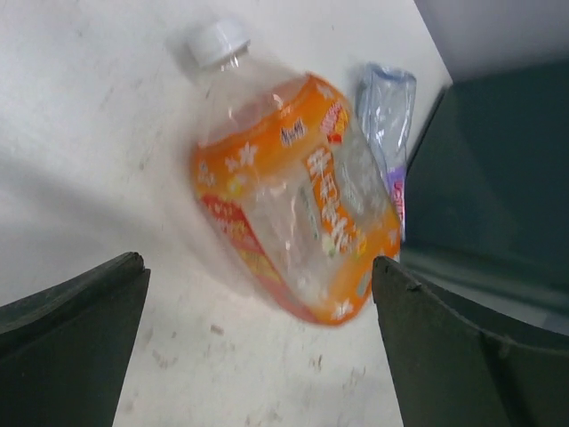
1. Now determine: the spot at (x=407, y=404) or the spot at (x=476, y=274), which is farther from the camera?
the spot at (x=476, y=274)
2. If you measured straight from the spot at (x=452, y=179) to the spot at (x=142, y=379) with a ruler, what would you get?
approx. 30.2 cm
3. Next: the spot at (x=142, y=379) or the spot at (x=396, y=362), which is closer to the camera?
the spot at (x=396, y=362)
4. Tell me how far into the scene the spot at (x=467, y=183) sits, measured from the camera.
approx. 34.5 cm
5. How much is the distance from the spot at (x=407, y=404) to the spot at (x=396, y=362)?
approx. 1.3 cm
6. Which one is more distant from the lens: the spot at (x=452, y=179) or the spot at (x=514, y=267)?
the spot at (x=452, y=179)
